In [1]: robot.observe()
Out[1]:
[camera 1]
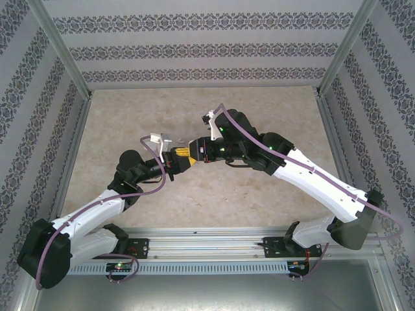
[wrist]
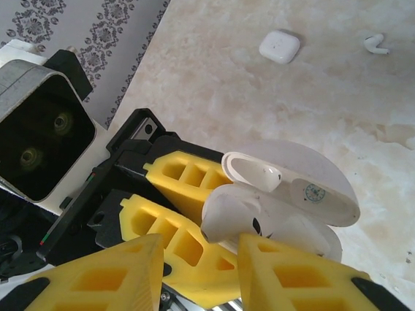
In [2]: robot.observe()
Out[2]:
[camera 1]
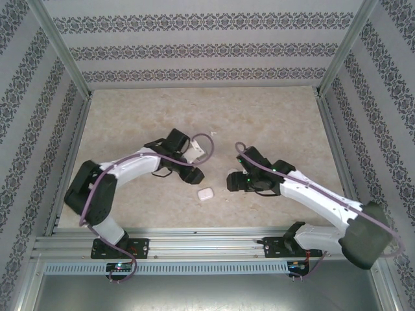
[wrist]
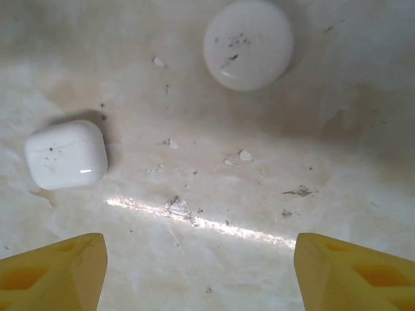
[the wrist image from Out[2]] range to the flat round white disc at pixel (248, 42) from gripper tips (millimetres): 107
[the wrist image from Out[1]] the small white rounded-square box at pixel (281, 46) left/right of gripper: right
